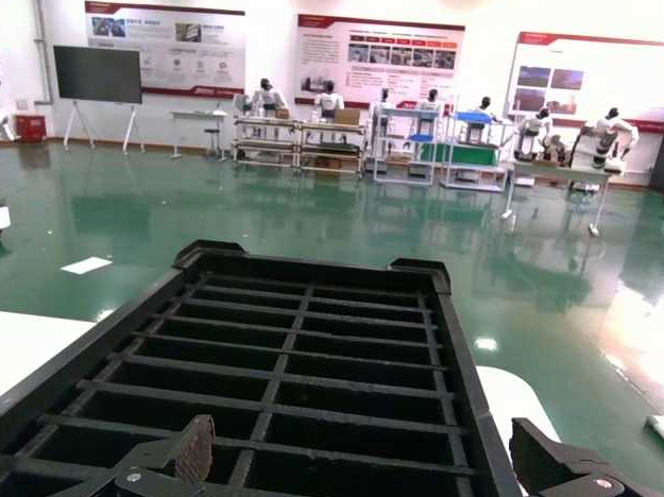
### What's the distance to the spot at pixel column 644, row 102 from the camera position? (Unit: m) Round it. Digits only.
6.24

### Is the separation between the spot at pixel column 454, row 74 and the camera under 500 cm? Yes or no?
No

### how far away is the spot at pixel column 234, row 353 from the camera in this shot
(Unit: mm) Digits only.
390

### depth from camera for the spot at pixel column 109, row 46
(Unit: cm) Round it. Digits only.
704

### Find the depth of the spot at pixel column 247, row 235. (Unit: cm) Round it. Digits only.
364

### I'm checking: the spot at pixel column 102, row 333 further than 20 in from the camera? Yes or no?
No

